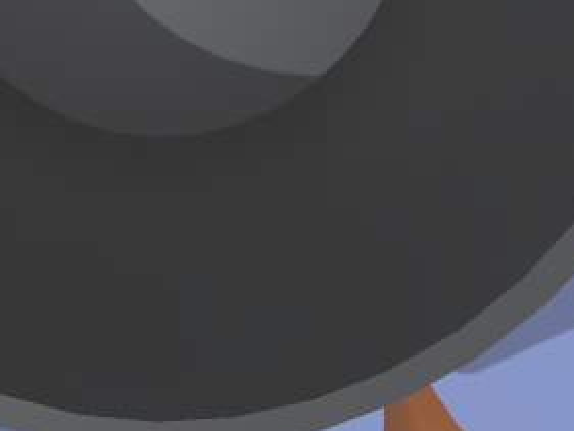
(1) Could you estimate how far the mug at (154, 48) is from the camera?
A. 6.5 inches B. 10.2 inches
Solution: A.
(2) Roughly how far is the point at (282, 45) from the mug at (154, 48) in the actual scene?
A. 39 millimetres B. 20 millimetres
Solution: B.
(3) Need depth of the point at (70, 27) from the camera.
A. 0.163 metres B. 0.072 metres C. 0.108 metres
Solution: A.
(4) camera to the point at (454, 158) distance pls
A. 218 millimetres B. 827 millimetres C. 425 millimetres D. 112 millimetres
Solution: D.
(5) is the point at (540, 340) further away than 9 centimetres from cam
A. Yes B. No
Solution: A.
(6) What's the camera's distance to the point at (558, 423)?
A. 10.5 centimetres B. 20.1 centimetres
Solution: B.
